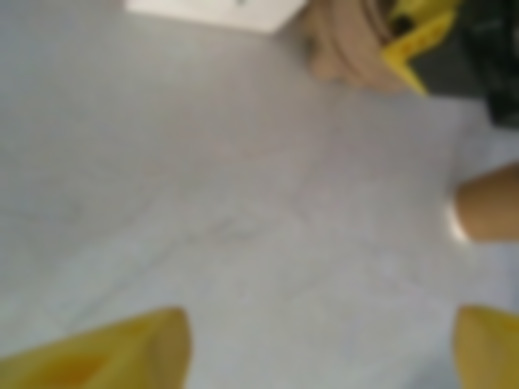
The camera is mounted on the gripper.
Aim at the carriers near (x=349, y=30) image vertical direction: up
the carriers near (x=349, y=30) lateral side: right
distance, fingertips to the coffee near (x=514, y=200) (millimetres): 317
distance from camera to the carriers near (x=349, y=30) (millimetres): 273
